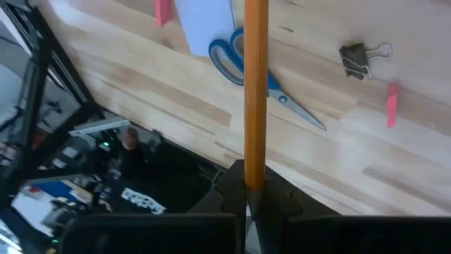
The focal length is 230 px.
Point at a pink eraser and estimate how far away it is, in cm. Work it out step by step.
Pixel: (393, 87)
Endpoints: (390, 127), (393, 83)
Size in the image = sqrt((393 - 390)^2 + (127 - 83)^2) = 44 px
Real size: about 4.8 cm
Distance = focal length * real size / size in the image = 230 * 4.8 / 44 = 25.1 cm
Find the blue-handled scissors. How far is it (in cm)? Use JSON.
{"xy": [218, 44], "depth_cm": 27.8}
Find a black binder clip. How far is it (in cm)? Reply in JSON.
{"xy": [354, 53], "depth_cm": 21.3}
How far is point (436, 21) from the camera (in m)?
0.18
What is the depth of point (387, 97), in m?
0.24
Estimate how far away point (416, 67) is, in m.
0.21
